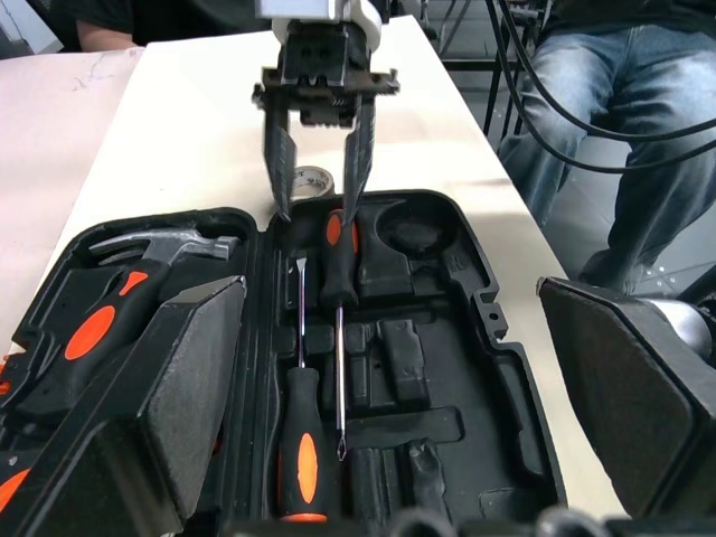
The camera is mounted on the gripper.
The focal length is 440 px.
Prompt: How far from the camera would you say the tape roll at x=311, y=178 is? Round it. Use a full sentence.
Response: Seen from the camera, the tape roll at x=311, y=178 lies at a depth of 38 cm.

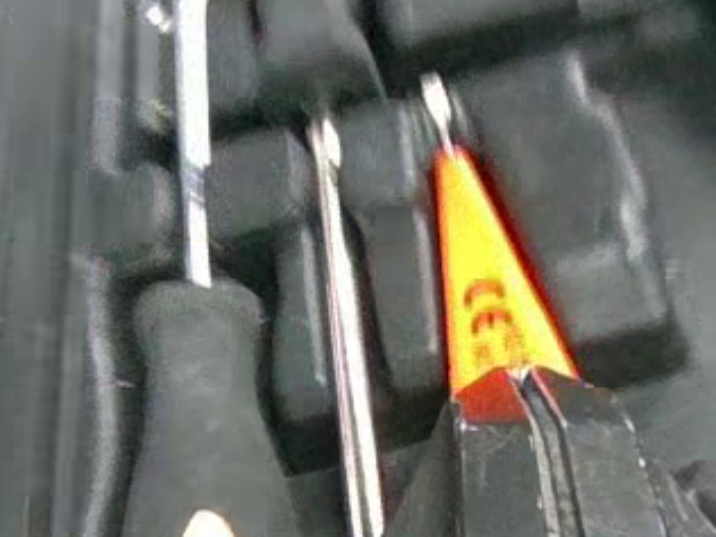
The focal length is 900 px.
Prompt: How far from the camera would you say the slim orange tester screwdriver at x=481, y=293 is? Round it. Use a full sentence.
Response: Seen from the camera, the slim orange tester screwdriver at x=481, y=293 lies at a depth of 12 cm.

